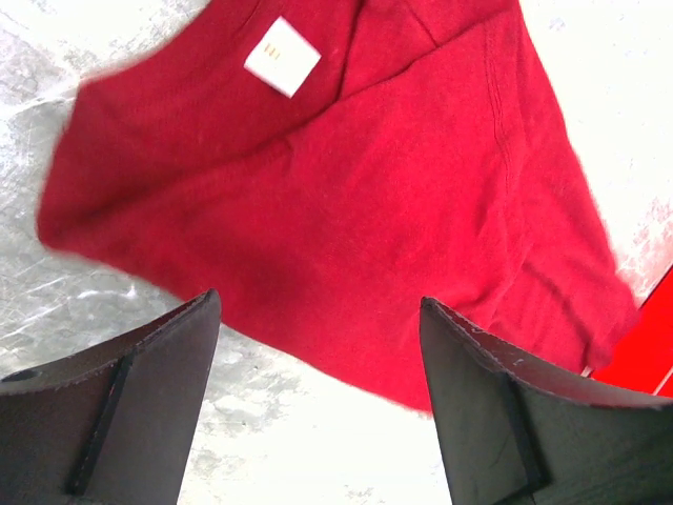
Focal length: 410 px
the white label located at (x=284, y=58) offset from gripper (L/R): Left 2.0 cm
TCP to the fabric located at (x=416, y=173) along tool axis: 13.2 cm
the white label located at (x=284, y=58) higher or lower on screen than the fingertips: Higher
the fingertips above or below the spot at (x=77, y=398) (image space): Above
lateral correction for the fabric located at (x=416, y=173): Right 5.8 cm
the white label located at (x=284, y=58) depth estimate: 19.5 cm
